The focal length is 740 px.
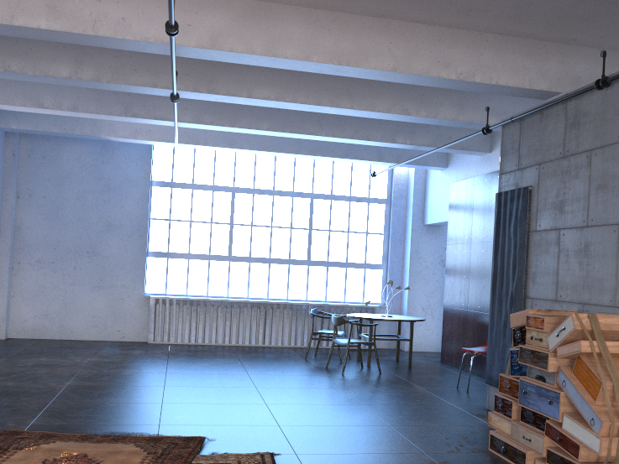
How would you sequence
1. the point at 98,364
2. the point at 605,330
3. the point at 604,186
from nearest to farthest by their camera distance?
the point at 605,330 < the point at 604,186 < the point at 98,364

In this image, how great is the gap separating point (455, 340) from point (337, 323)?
96.5 inches

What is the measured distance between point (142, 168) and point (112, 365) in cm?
457

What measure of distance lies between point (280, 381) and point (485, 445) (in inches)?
152

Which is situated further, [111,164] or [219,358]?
[111,164]

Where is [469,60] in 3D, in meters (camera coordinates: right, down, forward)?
(1.59, -1.70, 7.38)

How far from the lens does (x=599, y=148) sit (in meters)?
6.45

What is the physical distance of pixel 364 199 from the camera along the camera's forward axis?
48.7ft

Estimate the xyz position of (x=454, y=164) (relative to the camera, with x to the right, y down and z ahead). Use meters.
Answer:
(2.56, -1.20, 13.02)

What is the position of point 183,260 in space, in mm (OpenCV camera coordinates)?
(-2362, 545, 14233)

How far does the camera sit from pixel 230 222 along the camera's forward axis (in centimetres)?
1440

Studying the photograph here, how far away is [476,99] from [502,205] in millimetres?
1708

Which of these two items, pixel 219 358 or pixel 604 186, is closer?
pixel 604 186

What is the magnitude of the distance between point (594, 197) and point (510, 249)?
1.66 metres

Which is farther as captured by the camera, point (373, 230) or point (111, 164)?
point (373, 230)

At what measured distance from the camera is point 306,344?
14.2 metres

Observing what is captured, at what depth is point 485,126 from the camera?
9468 millimetres

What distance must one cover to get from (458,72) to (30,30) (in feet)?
12.9

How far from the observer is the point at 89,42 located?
23.1ft

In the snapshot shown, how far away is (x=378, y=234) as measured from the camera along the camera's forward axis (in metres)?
14.9

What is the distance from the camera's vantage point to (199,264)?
562 inches

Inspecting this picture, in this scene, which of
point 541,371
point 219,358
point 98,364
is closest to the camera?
point 541,371

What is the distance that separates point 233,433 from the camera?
668 centimetres
